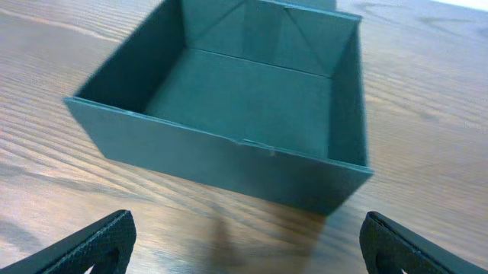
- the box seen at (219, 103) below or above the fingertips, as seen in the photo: above
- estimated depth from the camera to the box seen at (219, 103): 27.1 centimetres
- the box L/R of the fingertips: left
